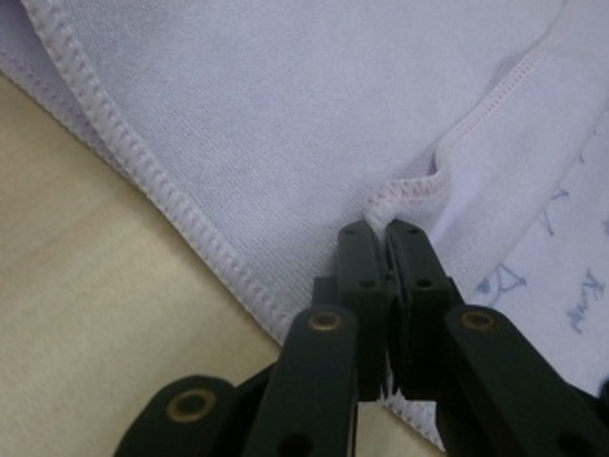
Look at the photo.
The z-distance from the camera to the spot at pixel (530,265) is 6 inches.
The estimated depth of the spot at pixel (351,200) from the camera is 5 inches.
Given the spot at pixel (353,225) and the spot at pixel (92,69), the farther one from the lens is the spot at pixel (353,225).
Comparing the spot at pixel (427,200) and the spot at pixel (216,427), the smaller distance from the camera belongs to the spot at pixel (216,427).
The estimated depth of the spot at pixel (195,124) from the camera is 5 inches.
